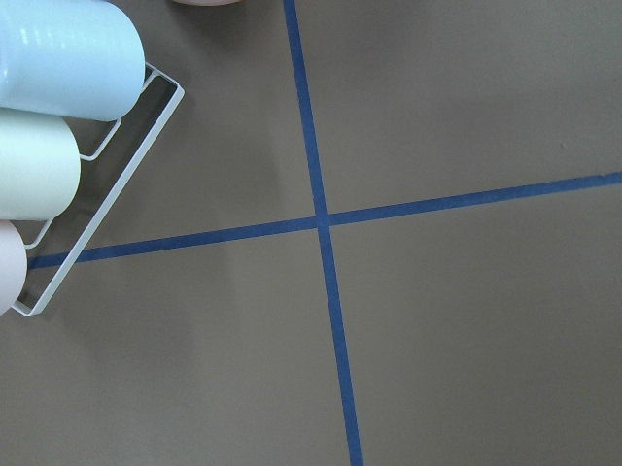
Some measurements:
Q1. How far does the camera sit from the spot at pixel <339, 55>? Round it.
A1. 15 in.

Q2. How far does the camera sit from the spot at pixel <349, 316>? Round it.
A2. 14 in.

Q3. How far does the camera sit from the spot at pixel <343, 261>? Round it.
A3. 15 in.

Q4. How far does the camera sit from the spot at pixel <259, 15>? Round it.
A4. 15 in.

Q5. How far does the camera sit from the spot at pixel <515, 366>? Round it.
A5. 14 in.

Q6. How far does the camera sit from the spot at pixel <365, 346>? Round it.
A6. 14 in.

